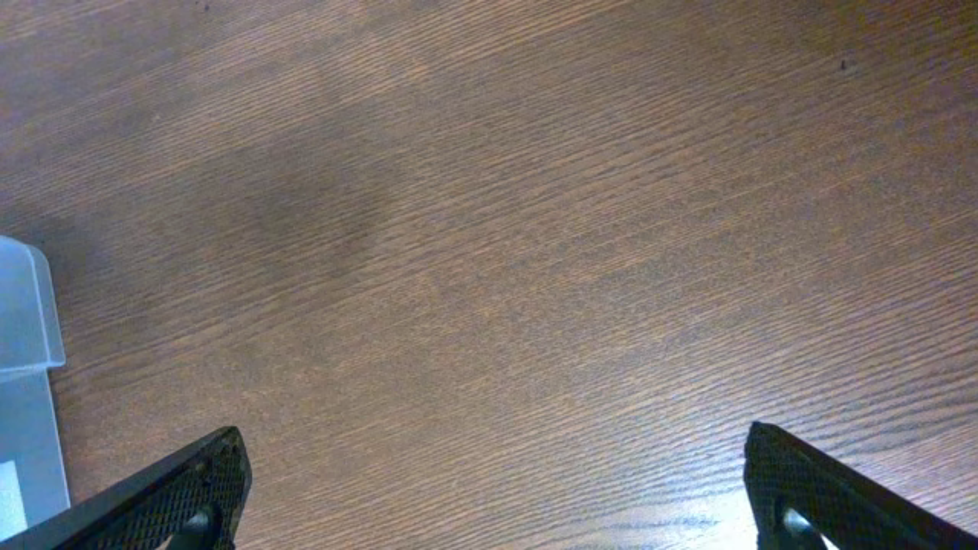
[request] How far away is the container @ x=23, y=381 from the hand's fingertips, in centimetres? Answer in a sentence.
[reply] It's 29.3 cm.
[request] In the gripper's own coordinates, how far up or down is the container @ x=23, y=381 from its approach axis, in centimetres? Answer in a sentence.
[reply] The gripper should go 8.8 cm down.
